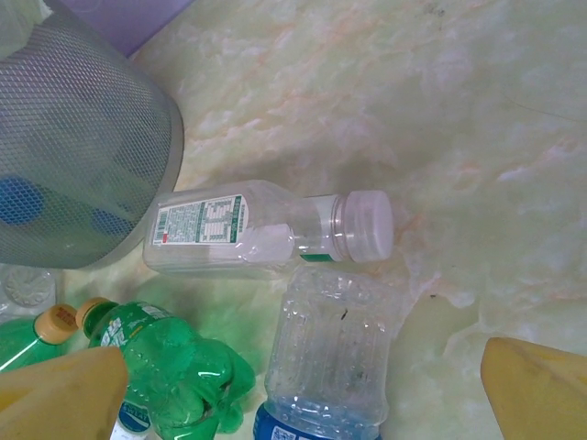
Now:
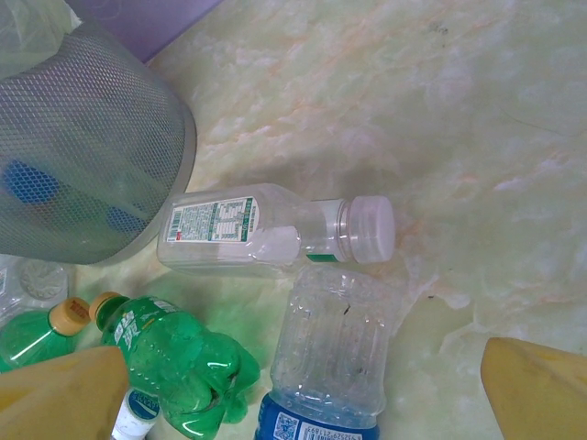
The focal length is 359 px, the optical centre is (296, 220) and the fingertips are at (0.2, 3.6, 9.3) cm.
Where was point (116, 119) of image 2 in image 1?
[95, 116]
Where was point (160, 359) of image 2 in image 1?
[149, 370]
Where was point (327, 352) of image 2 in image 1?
[324, 360]
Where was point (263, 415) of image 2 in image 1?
[258, 429]
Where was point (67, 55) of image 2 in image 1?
[37, 48]
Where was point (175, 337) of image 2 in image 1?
[165, 345]
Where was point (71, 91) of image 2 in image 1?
[45, 87]
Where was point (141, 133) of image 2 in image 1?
[124, 130]
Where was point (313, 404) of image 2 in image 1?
[310, 417]
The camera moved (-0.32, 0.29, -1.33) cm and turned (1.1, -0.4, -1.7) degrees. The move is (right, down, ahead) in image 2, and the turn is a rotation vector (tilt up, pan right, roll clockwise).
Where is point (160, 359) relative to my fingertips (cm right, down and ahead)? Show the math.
Match in image 1: (149, 370)
Lens distortion: small
Without the rotation = (149, 370) rotated by (-1.1, 0.4, 1.7) degrees = (146, 373)
Disparity in x = 146 − 160 = -14 px
Pixels from centre = 146 − 296 = -150 px
Depth = (focal length × move right − pixels from centre × move ahead) ÷ disparity = (359 × (-0.32) − (-150) × (-1.33)) ÷ (-14) = (-114.88 − 199.5) ÷ (-14) = -314.38 ÷ (-14) = 22.5 cm
Right of the camera = (x − centre x) × depth ÷ focal length = (160 − 296) × 22.5 ÷ 359 = -8.5 cm
Down from the camera = (y − centre y) × depth ÷ focal length = (359 − 220) × 22.5 ÷ 359 = 8.7 cm
Offset = (right, down, depth) − fingertips = (-8.5, 8.7, 22.5) − (0.2, 3.6, 9.3) = (-8.7, 5.1, 13.2) cm
Would the fingertips close on that exact spot? no
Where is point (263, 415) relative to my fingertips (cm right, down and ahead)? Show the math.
Match in image 1: (258, 429)
Lens distortion: small
Without the rotation = (258, 429) rotated by (-1.1, 0.4, 1.7) degrees = (254, 437)
Disparity in y = 437 − 415 = 22 px
Pixels from centre = 437 − 220 = 217 px
Depth = (focal length × move down − pixels from centre × move ahead) ÷ disparity = (359 × 0.29 − 217 × (-1.33)) ÷ 22 = (104.11 − (-288.61)) ÷ 22 = 392.72 ÷ 22 = 17.9 cm
Right of the camera ≈ -1.6 cm
Down from the camera ≈ 9.9 cm
Offset = (right, down, depth) − fingertips = (-1.6, 9.9, 17.9) − (0.2, 3.6, 9.3) = (-1.8, 6.3, 8.6) cm
Would the fingertips close on that exact spot? no
